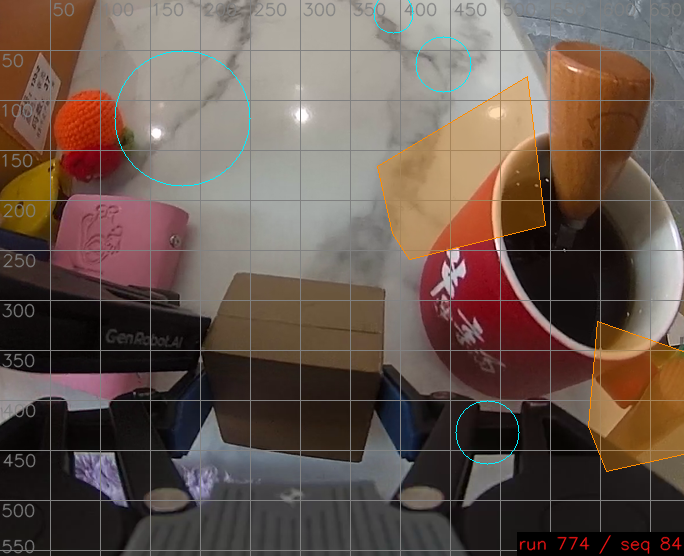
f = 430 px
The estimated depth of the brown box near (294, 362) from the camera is 11 cm.
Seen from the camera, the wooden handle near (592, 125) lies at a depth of 10 cm.
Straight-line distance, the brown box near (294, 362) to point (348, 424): 3 cm.
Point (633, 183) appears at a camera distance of 13 cm.
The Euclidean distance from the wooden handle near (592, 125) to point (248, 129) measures 19 cm.
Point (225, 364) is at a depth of 11 cm.
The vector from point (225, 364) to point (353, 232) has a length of 13 cm.
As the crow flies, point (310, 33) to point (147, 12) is 14 cm.
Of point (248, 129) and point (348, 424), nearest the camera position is point (348, 424).
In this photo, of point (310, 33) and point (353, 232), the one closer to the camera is point (353, 232).
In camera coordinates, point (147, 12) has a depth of 28 cm.
